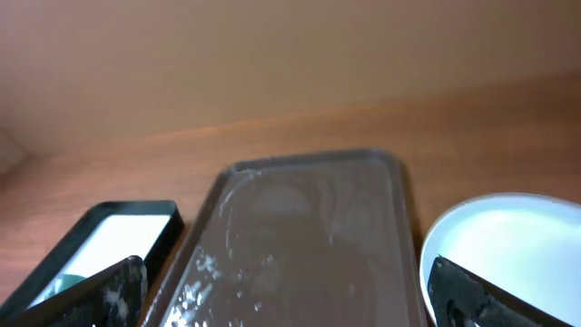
Q: What's the distance to the plate seen at (508, 245) from the camera position? Answer in millimeters.
A: 296
Q: Q: distance between the point at (112, 178) and the plate seen at (508, 245)? Answer in millimeters.
A: 703
Q: What depth would a depth sensor at the camera report for the tray seen at (309, 226)? Answer in millimeters.
A: 392
Q: From the camera, how far is the point at (191, 30)? Answer in millimeters.
A: 564
Q: Which has the larger distance to the camera, the point at (169, 191) or the point at (112, 178)?
A: point at (112, 178)
Q: What's the depth of the point at (120, 203) in this frame? Answer in millimeters.
A: 493
Q: The point at (89, 19) — depth? Answer in millimeters.
A: 584
